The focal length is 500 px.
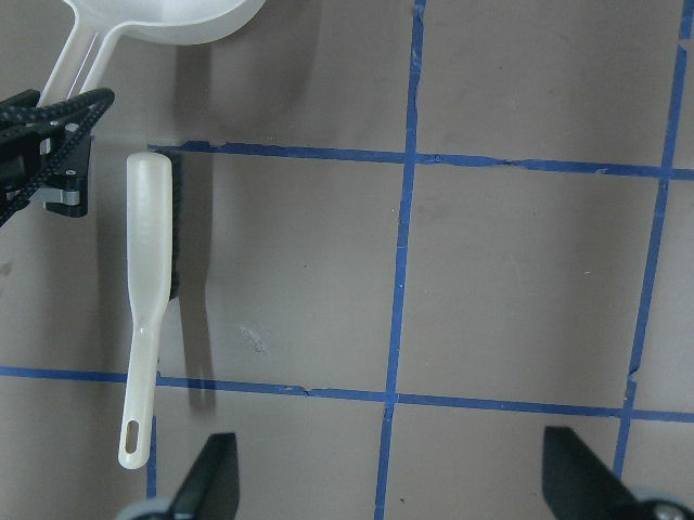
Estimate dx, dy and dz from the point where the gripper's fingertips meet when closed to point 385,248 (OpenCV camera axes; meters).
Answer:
(0.023, -0.069, 0.328)

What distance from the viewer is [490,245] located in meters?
0.484

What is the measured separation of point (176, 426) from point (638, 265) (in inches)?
19.27

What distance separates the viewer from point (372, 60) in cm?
46.1

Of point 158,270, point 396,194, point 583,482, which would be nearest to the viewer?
point 583,482

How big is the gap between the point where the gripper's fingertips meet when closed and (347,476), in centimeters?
40.6

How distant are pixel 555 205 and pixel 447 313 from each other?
0.476 feet

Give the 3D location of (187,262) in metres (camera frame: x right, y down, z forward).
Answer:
(-0.160, 0.003, 0.498)

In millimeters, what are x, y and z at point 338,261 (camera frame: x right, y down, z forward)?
(-10, 1, 492)

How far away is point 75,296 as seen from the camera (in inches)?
19.99

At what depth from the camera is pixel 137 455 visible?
0.435 m

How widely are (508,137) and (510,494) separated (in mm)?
364

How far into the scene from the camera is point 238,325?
19.94 inches

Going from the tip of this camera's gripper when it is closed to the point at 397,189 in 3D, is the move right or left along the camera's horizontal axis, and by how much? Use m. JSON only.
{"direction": "right", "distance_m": 0.034}

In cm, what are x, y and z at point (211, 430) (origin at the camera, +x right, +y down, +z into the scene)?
(-14.3, 17.8, 52.6)

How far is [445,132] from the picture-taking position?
469 millimetres

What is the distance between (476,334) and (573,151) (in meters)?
0.195

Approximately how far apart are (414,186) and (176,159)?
0.229m

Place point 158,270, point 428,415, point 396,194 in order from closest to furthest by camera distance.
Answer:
point 158,270
point 396,194
point 428,415

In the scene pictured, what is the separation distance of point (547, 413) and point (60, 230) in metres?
0.520

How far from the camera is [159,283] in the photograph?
45.0 centimetres

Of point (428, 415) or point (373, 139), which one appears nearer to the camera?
point (373, 139)

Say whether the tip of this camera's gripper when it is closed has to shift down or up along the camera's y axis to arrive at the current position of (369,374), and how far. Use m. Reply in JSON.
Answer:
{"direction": "down", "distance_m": 0.058}

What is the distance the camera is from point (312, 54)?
462mm

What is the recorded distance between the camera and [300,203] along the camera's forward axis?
0.484 metres

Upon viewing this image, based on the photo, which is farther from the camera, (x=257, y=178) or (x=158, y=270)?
(x=257, y=178)

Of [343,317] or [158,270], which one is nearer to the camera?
[158,270]
